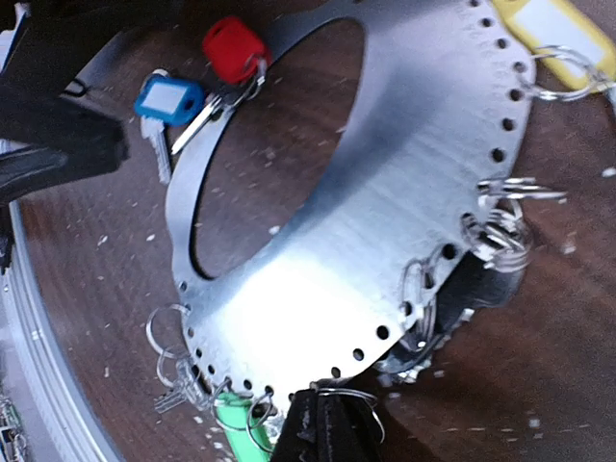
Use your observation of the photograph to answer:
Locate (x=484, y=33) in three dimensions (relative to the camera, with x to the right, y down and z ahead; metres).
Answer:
(0.054, -0.062, 0.080)

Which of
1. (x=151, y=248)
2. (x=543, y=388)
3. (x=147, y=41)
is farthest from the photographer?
(x=147, y=41)

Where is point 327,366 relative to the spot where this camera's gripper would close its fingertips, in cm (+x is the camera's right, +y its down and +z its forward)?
(0.3, -1.2, 0.4)

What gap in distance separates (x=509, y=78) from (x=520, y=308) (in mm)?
66

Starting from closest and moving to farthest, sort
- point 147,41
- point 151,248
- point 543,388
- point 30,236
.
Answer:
point 543,388 < point 151,248 < point 147,41 < point 30,236

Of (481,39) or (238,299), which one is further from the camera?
(238,299)

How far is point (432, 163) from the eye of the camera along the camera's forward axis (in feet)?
0.286

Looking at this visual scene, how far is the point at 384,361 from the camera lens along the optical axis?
90 mm

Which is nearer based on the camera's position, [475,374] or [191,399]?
[475,374]

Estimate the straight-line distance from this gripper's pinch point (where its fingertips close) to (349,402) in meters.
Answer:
0.011

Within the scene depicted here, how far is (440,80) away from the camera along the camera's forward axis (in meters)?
0.087

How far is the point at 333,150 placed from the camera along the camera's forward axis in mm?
105

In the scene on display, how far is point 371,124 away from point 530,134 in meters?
0.049

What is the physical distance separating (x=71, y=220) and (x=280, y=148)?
0.607 ft

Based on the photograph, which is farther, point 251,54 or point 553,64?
point 251,54

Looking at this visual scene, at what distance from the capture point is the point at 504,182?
78 millimetres

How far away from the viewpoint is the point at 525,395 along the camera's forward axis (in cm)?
7.2

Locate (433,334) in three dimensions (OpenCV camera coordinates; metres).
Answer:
(0.034, 0.030, 0.084)

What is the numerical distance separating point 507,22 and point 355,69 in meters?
0.055

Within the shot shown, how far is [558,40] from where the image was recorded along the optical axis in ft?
0.223

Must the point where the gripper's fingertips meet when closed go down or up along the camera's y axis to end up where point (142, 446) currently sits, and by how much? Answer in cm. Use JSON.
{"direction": "down", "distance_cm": 7.5}

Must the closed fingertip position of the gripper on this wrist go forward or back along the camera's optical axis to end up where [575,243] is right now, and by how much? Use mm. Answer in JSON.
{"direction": "back", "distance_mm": 23}

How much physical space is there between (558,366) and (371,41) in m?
0.119

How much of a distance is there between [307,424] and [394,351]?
0.033 metres

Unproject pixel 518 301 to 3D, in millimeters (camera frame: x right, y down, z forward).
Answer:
(57, 20, 76)

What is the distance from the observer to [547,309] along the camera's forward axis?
0.236 feet

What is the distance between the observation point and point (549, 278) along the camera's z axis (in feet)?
0.238
